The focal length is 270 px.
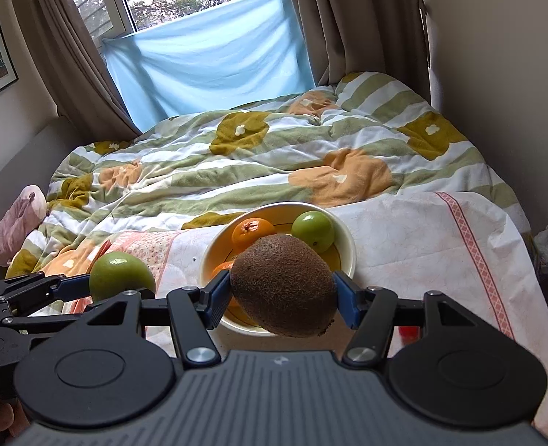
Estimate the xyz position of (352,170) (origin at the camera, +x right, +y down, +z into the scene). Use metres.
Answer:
(0.217, -0.145, 0.726)

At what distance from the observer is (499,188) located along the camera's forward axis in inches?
19.83

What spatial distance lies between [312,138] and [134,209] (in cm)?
68.9

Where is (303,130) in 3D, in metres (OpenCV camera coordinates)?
(0.098, -0.307, 0.866)

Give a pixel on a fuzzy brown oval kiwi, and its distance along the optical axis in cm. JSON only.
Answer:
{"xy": [281, 284], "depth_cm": 11.7}

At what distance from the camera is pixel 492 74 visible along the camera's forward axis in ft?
2.038

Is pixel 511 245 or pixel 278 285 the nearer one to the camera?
pixel 278 285

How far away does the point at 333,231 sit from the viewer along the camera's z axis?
33.8 cm

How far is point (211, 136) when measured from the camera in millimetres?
1068

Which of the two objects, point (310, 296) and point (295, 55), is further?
point (295, 55)

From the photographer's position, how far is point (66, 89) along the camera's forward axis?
3.773 ft

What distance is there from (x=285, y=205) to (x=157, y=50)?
1465 mm

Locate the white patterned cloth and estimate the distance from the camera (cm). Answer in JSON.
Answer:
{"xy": [422, 242], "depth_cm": 33.0}

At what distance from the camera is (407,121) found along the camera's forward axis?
0.854 meters

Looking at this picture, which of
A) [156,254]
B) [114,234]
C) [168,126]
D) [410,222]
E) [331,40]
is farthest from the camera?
[168,126]

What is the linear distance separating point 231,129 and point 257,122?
0.394 feet

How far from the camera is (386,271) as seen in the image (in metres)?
0.318

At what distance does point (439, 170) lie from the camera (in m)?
0.642

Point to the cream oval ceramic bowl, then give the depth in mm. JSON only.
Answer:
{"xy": [343, 234], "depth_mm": 336}

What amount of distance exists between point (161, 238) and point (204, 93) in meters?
1.262
